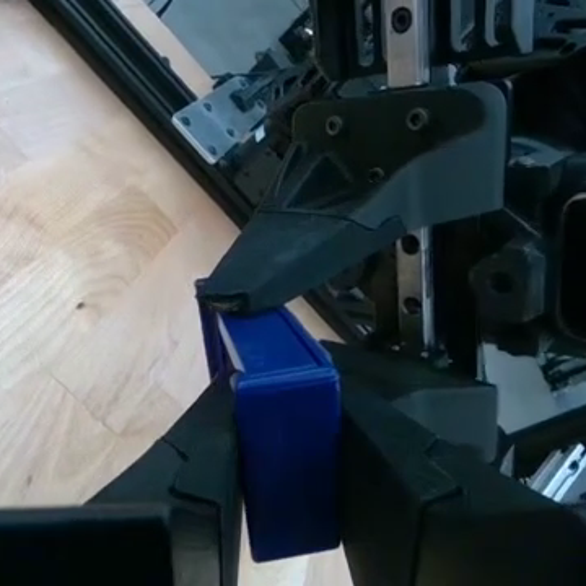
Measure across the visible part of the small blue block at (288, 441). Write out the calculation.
True span ≈ 4.3 cm
Opposite edges: (260, 315), (314, 551)
Span in the image = √((314 − 260)² + (551 − 315)²) = 242 px
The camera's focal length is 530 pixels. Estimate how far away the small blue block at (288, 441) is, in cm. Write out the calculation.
Distance from the camera = focal length × true span ÷ span in the image = 530 × 4.3 ÷ 242 = 9.4 cm
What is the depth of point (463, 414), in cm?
15.5
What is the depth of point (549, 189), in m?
0.14
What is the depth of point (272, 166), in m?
0.43
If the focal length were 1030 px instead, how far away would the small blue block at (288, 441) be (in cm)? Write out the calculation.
Distance from the camera = focal length × true span ÷ span in the image = 1030 × 4.3 ÷ 242 = 18.3 cm
